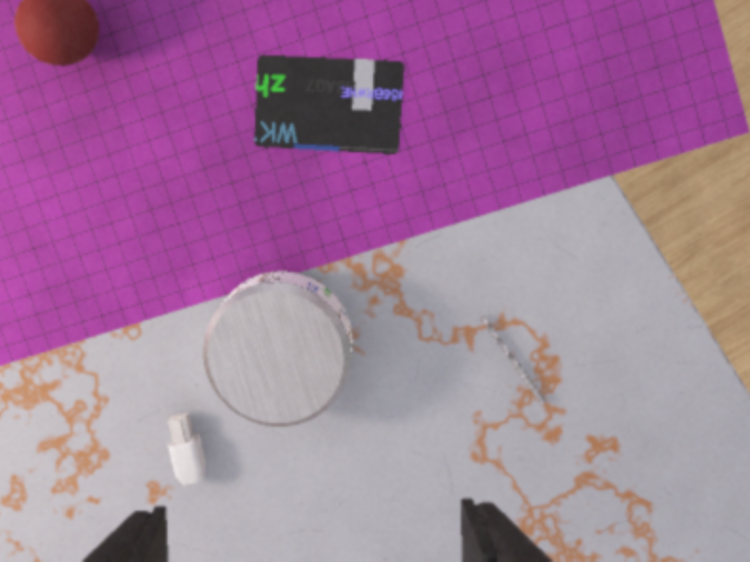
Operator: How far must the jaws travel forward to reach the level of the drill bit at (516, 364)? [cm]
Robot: ~27.9 cm
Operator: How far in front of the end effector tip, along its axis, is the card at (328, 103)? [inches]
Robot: ~11.2 in
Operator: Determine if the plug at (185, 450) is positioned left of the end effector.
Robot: yes
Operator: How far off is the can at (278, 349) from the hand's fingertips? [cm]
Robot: ~26.4 cm
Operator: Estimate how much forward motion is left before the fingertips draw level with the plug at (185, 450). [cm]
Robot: ~28.7 cm
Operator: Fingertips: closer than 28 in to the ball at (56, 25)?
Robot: yes
